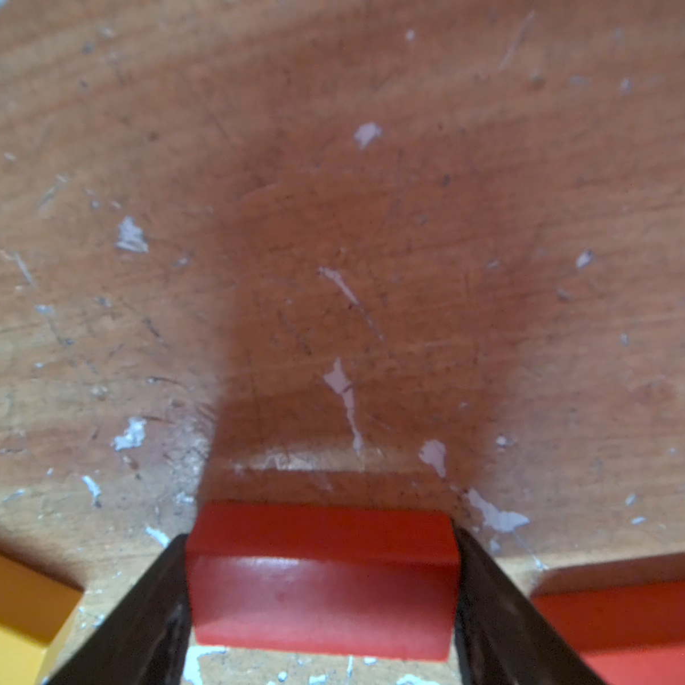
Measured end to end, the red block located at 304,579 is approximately 59 millimetres.
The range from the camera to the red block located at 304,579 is 83 millimetres.
